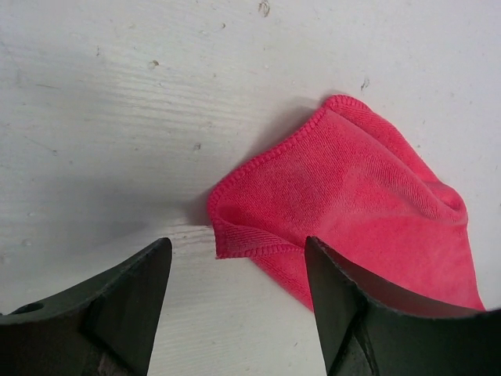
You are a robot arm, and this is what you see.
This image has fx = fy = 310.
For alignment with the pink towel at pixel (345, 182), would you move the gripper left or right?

Looks like right.

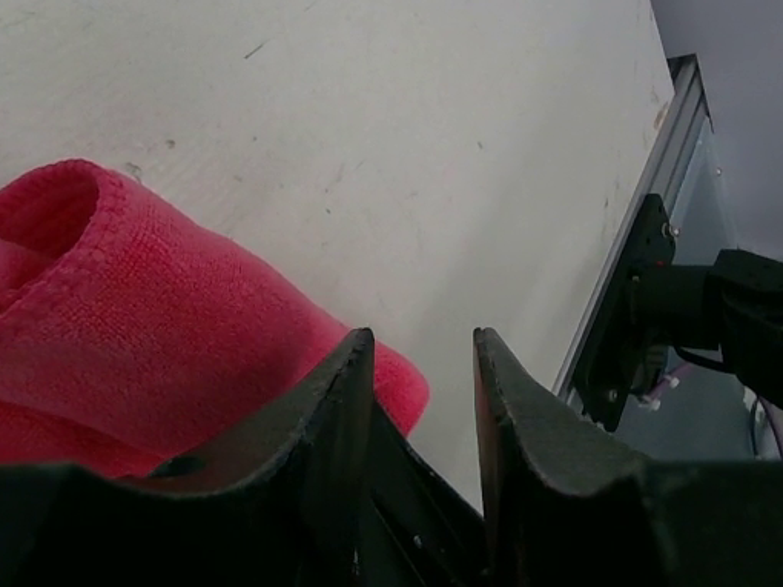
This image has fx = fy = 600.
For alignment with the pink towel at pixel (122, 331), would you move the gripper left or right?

Looks like left.

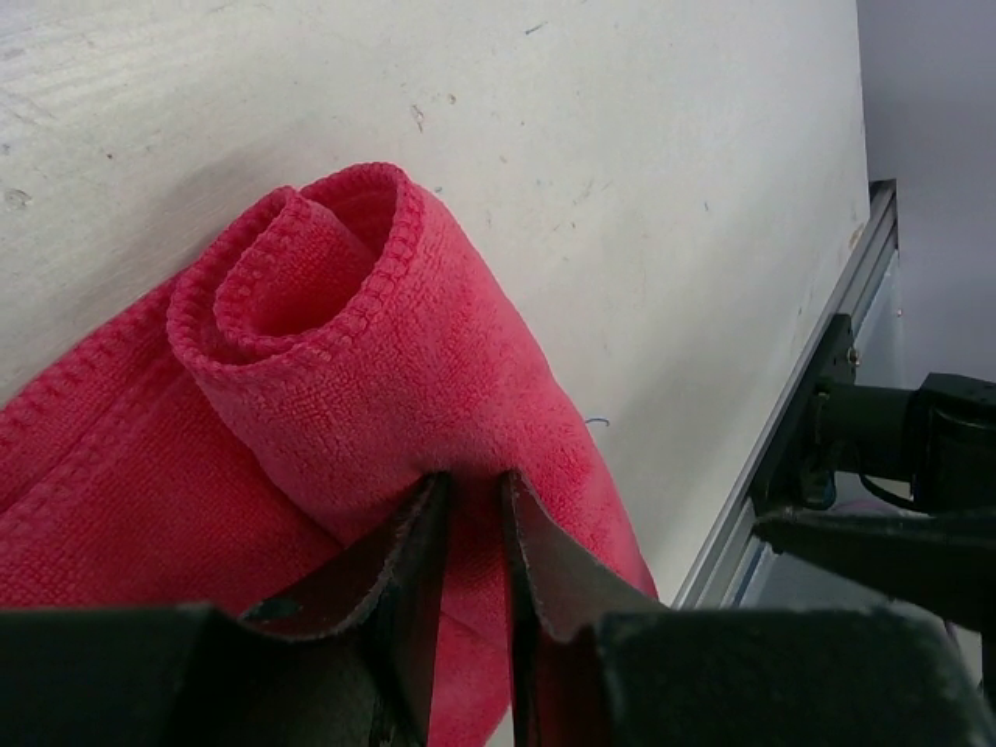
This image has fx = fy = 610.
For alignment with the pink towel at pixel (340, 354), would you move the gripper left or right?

Looks like left.

